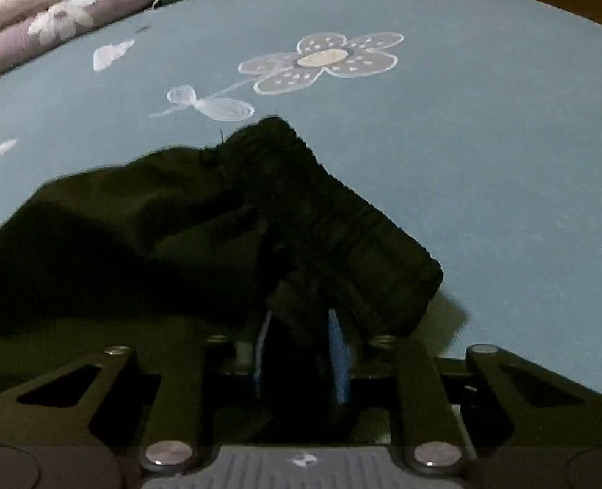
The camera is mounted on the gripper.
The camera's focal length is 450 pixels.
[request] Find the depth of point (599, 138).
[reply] It's roughly 23.7 centimeters from the lens.
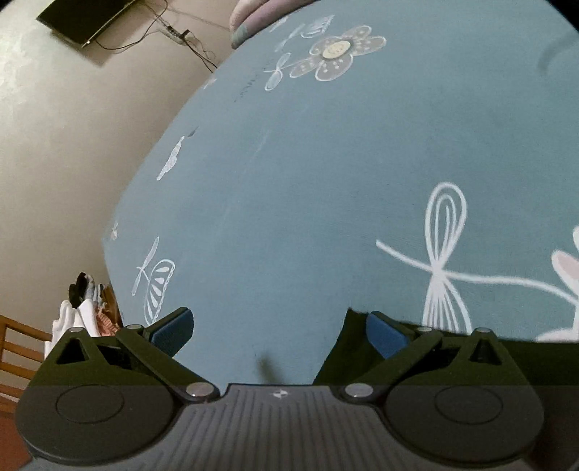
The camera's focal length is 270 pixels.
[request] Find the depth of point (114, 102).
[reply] It's roughly 106.8 centimeters from the lens.
